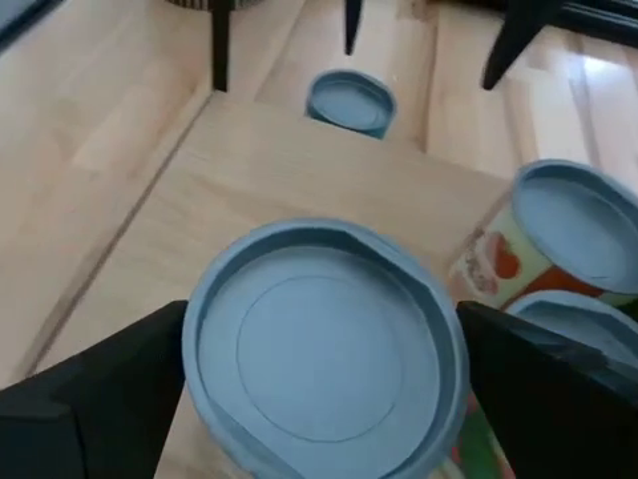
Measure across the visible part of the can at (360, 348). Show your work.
Actual size: about 6.3 cm
Edge pixels: (182, 348), (464, 348)
Size in pixels = 464 - 182 = 282 px
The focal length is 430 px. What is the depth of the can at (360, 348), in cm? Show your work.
Depth = focal length * actual size / size in pixels = 430 * 6.3 / 282 = 9.6 cm
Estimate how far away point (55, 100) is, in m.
0.298
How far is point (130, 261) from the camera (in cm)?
19.7
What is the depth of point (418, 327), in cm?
10.3
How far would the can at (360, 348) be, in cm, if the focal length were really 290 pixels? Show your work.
Depth = focal length * actual size / size in pixels = 290 * 6.3 / 282 = 6.5 cm
